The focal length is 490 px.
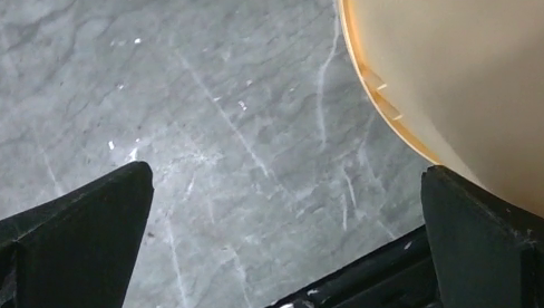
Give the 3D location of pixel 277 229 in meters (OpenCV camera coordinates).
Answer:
(0.003, 0.043, 0.283)

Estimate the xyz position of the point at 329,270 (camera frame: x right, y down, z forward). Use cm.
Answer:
(3.5, 7.0, 30.0)

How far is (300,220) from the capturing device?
11.11 inches

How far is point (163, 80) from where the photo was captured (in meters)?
0.240

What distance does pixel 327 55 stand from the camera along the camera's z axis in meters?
0.242

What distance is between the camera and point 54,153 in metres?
0.251

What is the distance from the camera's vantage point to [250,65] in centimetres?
24.1

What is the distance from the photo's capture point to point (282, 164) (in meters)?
0.266

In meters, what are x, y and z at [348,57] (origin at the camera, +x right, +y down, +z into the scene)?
(0.039, -0.050, 0.244)

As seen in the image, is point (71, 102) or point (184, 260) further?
point (184, 260)

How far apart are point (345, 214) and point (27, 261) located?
0.214 m

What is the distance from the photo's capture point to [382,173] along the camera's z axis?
0.274 m

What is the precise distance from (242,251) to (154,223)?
5.3 cm

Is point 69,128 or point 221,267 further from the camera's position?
point 221,267

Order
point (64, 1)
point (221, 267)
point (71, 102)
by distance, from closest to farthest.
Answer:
point (64, 1) < point (71, 102) < point (221, 267)

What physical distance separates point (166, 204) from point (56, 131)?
2.65 inches

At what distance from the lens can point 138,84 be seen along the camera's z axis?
24.0cm

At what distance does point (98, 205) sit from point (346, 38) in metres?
0.158

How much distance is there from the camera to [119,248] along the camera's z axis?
12.9 centimetres

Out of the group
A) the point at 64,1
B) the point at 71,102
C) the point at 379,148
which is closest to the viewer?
the point at 64,1

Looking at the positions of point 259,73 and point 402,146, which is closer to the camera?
point 259,73

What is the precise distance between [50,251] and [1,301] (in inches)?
0.59

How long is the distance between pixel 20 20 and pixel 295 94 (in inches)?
5.23
